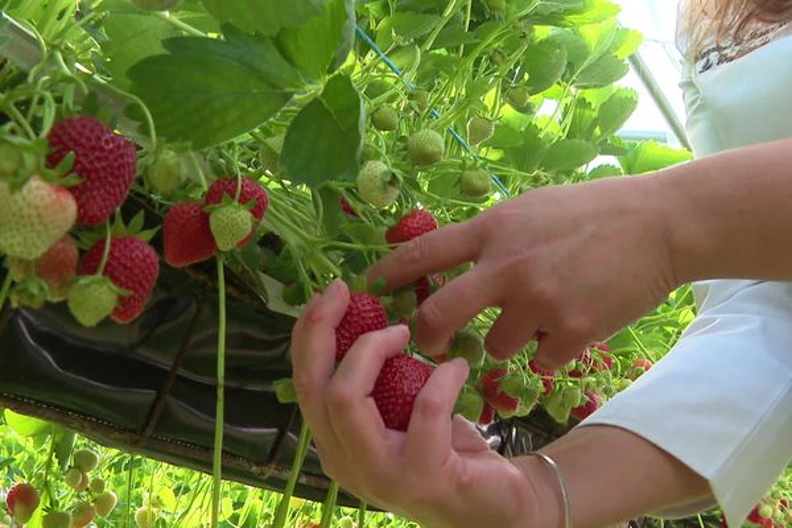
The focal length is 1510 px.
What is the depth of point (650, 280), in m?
0.806
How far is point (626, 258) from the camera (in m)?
0.798
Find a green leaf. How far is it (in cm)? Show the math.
Location: (214, 86)
Edge pixels: (136, 94), (298, 75)
Apparent size = √((298 - 136)² + (94 - 75)²) = 163 px
Actual size ≈ 8.1 cm
Depth = focal length × actual size / apparent size = 1510 × 8.1 / 163 = 75.0 cm
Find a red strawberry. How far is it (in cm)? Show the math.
Location: (94, 165)
Edge pixels: (75, 116), (111, 213)
Apparent size = √((111 - 75)² + (213 - 116)²) = 103 px
Actual size ≈ 4.5 cm
Depth = focal length × actual size / apparent size = 1510 × 4.5 / 103 = 66.0 cm
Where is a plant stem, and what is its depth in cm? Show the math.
Location: (219, 397)
Edge pixels: (217, 524), (222, 255)
Apparent size = √((222 - 217)² + (524 - 255)²) = 269 px
Actual size ≈ 14.1 cm
Depth = focal length × actual size / apparent size = 1510 × 14.1 / 269 = 79.1 cm
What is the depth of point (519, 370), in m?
1.056
